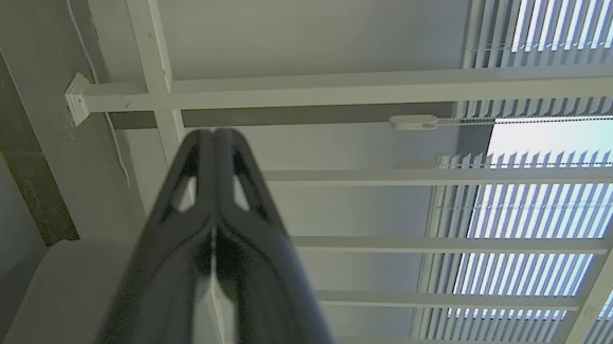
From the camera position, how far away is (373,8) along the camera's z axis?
0.98m

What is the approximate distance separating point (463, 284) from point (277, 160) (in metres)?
0.54

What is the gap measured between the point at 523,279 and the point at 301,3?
82.6cm

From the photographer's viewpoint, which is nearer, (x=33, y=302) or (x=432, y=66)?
(x=33, y=302)

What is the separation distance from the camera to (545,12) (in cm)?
90.5

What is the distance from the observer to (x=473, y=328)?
56.93 inches

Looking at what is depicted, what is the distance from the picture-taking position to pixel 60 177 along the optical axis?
79.4 centimetres

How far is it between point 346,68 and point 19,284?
2.361 feet

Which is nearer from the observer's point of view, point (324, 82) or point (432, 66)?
point (324, 82)

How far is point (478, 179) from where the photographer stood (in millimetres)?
1076

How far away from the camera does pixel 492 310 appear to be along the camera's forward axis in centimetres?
139.4

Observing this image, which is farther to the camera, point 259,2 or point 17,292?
point 259,2

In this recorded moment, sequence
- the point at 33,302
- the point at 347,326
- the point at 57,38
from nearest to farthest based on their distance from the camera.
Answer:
the point at 33,302, the point at 57,38, the point at 347,326

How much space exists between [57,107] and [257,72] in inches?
16.94

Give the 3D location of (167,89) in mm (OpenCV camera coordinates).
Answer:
(-223, -134, 815)

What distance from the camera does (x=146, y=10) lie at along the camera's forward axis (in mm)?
719

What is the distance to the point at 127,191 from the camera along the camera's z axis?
1119 millimetres

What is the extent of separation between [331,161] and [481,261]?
0.42 meters

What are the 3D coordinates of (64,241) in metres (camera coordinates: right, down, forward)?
(-0.349, 0.106, 0.715)

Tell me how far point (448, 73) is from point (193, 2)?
47.3 centimetres

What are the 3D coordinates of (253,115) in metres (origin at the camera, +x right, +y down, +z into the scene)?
(-0.107, -0.115, 1.071)

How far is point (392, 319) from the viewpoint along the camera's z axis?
4.749ft

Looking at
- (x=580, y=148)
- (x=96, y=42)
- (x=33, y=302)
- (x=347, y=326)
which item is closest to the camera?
(x=33, y=302)
